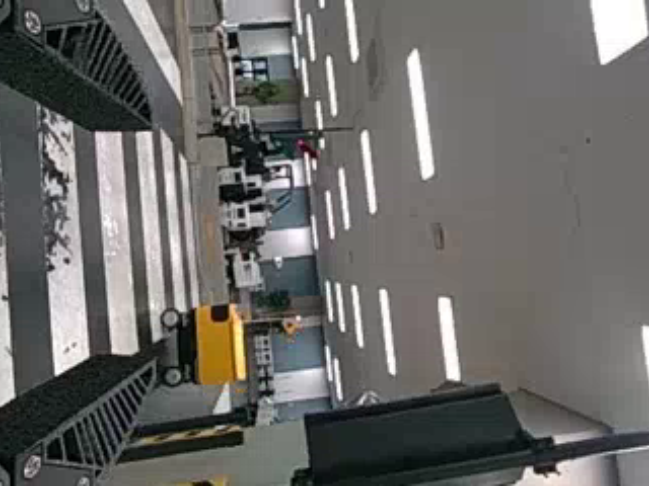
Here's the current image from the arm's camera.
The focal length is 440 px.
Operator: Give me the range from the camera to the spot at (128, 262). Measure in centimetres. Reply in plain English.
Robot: The spot at (128, 262) lies at roughly 337cm from the camera.
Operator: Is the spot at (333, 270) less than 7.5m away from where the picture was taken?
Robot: no
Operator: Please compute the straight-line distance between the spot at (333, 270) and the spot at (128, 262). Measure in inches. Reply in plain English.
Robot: The distance separating the spot at (333, 270) and the spot at (128, 262) is roughly 330in.
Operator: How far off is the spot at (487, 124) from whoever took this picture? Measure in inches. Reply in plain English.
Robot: Relative to the camera, the spot at (487, 124) sits at a depth of 122in.
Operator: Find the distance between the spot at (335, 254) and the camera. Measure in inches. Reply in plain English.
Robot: From where the picture was taken, the spot at (335, 254) is about 432in away.
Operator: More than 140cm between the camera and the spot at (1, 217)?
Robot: yes
